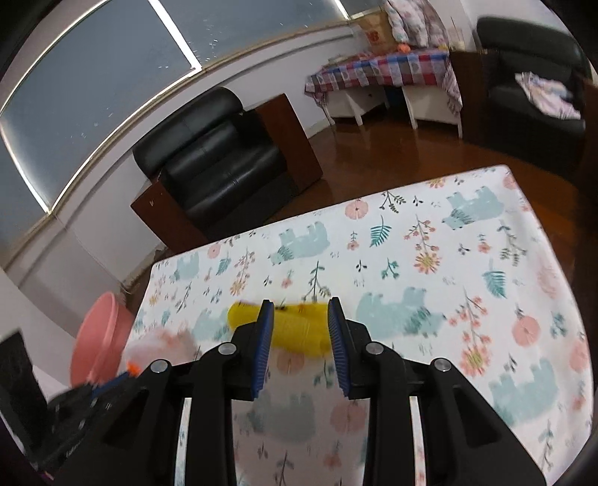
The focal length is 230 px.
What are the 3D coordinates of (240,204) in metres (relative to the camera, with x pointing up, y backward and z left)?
(0.207, -1.091, 0.293)

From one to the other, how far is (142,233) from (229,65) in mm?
1471

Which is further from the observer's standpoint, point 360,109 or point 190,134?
point 360,109

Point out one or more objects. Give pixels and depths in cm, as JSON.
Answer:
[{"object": "yellow wrapper", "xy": [295, 331], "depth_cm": 14.9}]

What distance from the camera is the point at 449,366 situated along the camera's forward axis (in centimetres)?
6.1

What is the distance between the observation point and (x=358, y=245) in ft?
0.66

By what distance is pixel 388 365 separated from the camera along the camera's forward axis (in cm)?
6.6

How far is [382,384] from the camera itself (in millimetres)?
58

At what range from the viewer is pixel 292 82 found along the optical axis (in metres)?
1.59

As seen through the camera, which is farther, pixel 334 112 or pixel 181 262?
pixel 334 112

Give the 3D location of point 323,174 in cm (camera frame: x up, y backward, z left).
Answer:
(44.1, -135.1, -14.4)

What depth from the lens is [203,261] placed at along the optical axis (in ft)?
0.94

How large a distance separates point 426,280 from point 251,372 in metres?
0.14

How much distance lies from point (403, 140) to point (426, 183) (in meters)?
1.33

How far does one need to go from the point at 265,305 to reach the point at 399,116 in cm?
196.8

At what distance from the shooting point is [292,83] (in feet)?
5.24

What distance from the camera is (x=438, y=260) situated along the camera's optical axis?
0.15 metres

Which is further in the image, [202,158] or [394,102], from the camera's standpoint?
[394,102]
